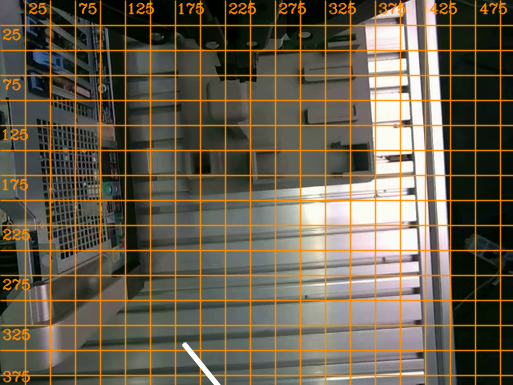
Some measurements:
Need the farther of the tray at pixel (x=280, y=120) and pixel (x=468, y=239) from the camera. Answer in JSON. {"result": "pixel (x=468, y=239)"}
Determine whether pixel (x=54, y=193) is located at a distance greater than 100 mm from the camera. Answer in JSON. {"result": true}
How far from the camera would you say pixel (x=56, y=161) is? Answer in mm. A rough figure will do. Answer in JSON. {"result_mm": 253}
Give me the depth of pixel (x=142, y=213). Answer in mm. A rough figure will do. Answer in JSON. {"result_mm": 378}
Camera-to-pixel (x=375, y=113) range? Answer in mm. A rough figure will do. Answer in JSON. {"result_mm": 369}
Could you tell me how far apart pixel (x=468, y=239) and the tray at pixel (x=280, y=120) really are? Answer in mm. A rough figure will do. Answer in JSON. {"result_mm": 1147}
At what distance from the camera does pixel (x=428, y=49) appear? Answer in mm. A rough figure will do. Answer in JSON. {"result_mm": 363}
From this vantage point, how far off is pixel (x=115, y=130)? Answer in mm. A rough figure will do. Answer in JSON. {"result_mm": 356}
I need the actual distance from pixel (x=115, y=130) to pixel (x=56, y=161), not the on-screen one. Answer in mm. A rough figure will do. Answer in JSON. {"result_mm": 112}
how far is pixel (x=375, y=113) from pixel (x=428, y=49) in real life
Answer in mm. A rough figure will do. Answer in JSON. {"result_mm": 94}
